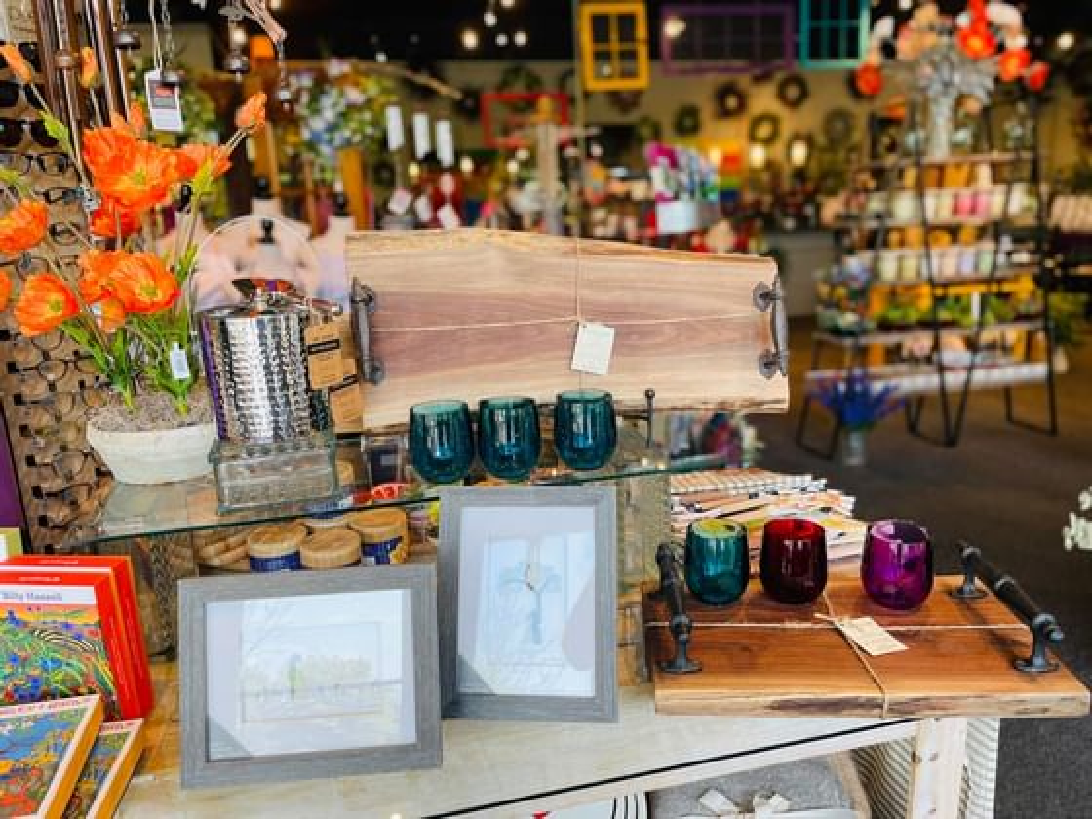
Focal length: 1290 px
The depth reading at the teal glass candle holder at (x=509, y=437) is 1.56m.
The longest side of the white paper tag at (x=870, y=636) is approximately 0.09m.
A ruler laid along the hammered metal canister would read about 0.16m.
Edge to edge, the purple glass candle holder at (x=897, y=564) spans 0.08m.
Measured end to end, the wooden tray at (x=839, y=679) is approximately 0.48m.
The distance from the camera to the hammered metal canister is 1.51m.
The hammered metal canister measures 0.12m across.
